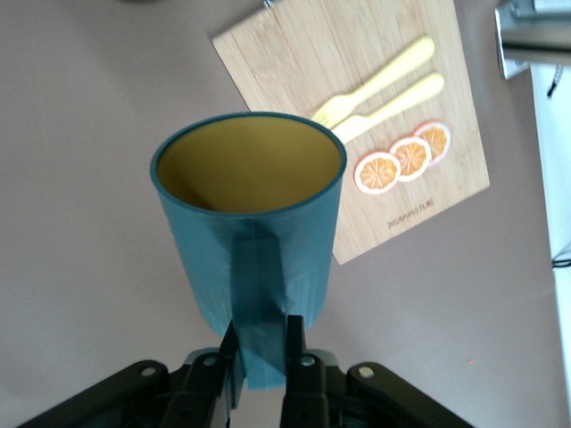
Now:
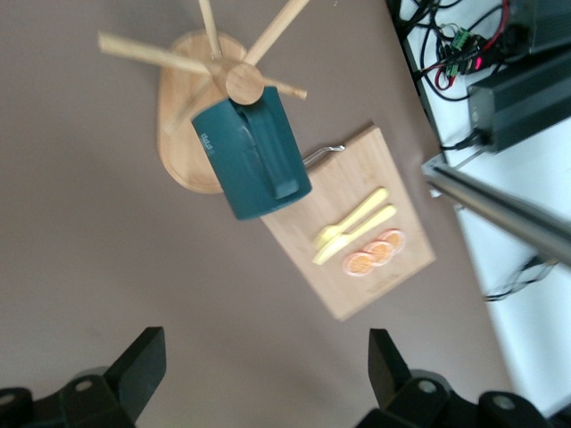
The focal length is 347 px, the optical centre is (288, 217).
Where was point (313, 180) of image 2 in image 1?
[313, 3]
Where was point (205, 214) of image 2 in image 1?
[134, 46]
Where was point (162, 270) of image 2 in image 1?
[69, 141]
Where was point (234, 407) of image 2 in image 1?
hidden
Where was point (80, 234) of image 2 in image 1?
out of view
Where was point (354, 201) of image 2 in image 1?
[379, 56]
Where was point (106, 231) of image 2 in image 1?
out of view
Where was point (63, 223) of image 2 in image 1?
out of view
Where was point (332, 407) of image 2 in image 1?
hidden
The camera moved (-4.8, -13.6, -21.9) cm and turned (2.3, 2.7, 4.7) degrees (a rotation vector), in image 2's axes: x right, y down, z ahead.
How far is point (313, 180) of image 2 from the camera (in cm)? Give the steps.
Same point in image 1: (313, 3)
Lens distortion: small
Corrected for the turn = (313, 3) rotated by (-2.3, -2.7, -4.7) degrees = (280, 21)
Parallax in y = 21 − 180 = -159 px
Pixels from centre = 21 − 217 = -196 px
Depth = (focal length × move down − pixels from centre × move ahead) ÷ parallax = (347 × (-13.6) − (-196) × (-21.9)) ÷ (-159) = (-4719.2 − 4292.4) ÷ (-159) = -9011.6 ÷ (-159) = 56.7 cm
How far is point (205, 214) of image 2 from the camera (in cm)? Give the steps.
Same point in image 1: (134, 46)
Lens distortion: small
Corrected for the turn = (134, 46) rotated by (-2.3, -2.7, -4.7) degrees = (104, 73)
Parallax in y = 73 − 214 = -141 px
Pixels from centre = 73 − 217 = -144 px
Depth = (focal length × move down − pixels from centre × move ahead) ÷ parallax = (347 × (-13.6) − (-144) × (-21.9)) ÷ (-141) = (-4719.2 − 3153.6) ÷ (-141) = -7872.8 ÷ (-141) = 55.8 cm
